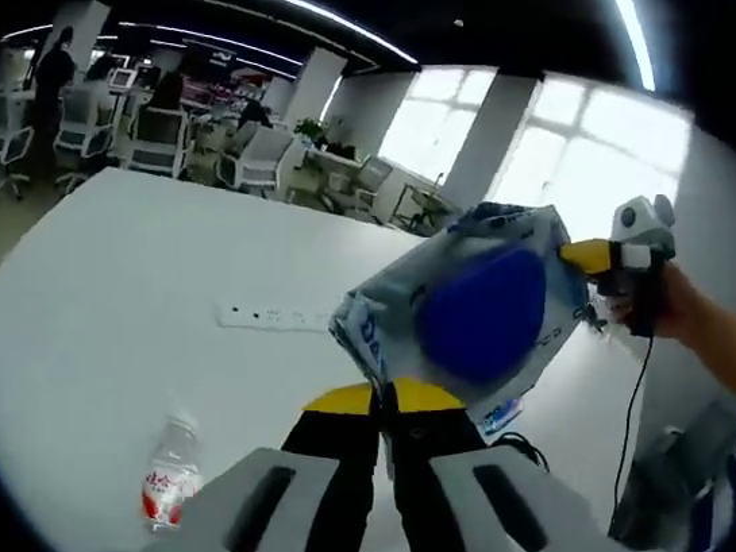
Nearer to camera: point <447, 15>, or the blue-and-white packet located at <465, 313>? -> The blue-and-white packet located at <465, 313> is closest.
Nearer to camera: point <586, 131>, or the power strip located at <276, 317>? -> The power strip located at <276, 317> is closest.
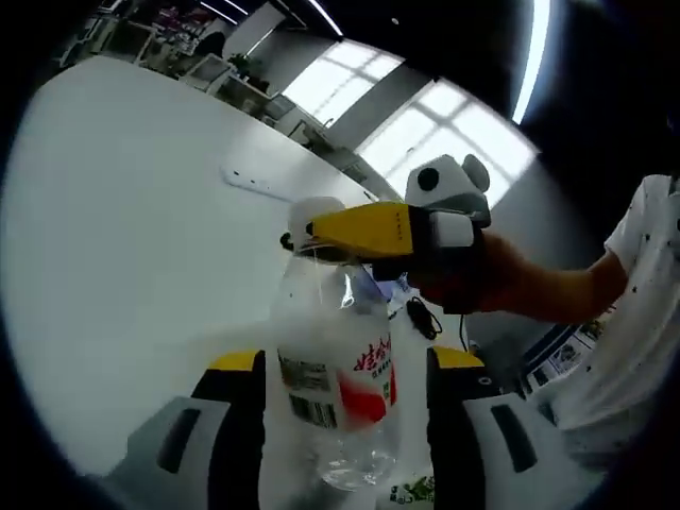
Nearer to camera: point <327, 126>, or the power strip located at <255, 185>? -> The power strip located at <255, 185> is closest.
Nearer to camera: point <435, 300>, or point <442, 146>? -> Point <435, 300> is closest.
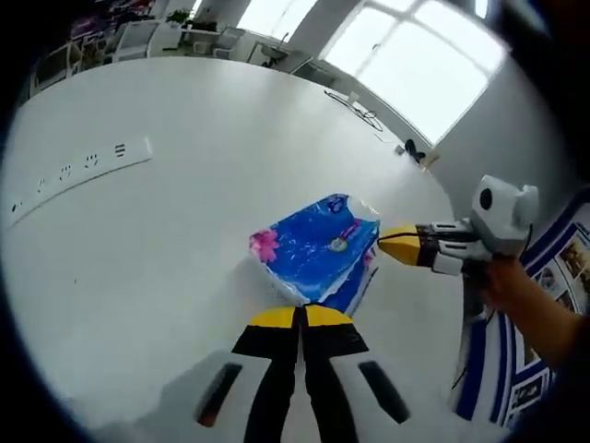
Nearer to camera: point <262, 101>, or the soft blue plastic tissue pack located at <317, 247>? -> The soft blue plastic tissue pack located at <317, 247> is closest.
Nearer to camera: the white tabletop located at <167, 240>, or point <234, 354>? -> Point <234, 354> is closest.
